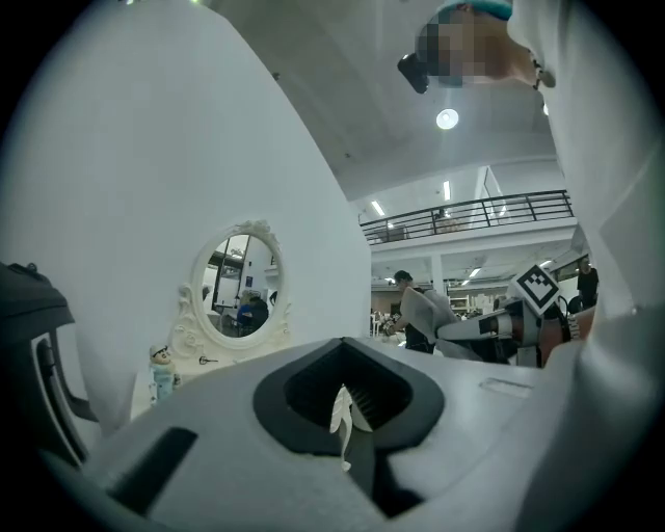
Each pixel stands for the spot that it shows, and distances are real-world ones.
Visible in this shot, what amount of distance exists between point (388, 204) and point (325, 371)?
5.851 metres

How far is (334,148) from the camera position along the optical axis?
158.95 inches

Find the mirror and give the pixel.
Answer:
[237,286]

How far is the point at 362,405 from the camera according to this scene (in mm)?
82

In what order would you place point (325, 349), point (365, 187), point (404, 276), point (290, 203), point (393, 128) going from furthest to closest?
1. point (365, 187)
2. point (393, 128)
3. point (404, 276)
4. point (290, 203)
5. point (325, 349)

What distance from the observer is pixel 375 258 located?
411.4 centimetres

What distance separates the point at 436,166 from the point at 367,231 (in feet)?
9.732

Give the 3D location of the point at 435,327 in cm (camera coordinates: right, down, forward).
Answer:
(14.6, 9.5, 20.2)

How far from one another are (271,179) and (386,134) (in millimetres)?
4293

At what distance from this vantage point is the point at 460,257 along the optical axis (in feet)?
10.635

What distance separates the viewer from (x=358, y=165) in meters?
4.415

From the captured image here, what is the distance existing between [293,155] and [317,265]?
0.959 m

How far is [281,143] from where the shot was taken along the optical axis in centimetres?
103.2

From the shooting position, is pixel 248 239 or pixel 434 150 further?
pixel 434 150

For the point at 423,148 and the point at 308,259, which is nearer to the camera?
the point at 308,259

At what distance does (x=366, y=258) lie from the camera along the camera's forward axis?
216.7 cm

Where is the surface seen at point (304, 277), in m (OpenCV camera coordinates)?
(-0.238, 0.101, 1.126)

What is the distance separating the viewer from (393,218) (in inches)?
164.19
